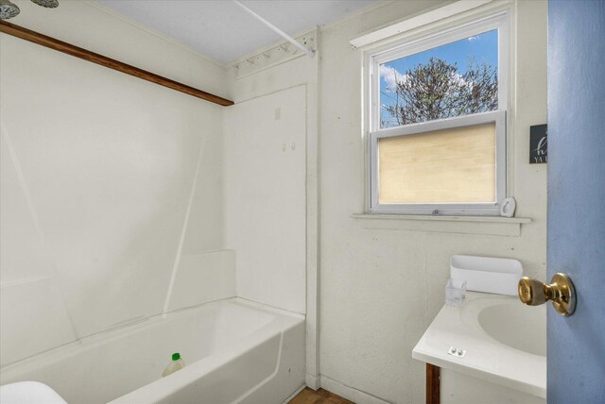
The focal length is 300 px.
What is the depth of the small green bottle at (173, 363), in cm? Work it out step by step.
Endpoints: (161, 374), (185, 363)
Actual size ≈ 15.8 cm
Size in the image = √((185 − 161)² + (374 − 363)²) = 26 px
Distance = focal length × actual size ÷ size in the image = 300 × 15.8 ÷ 26 = 182.3 cm
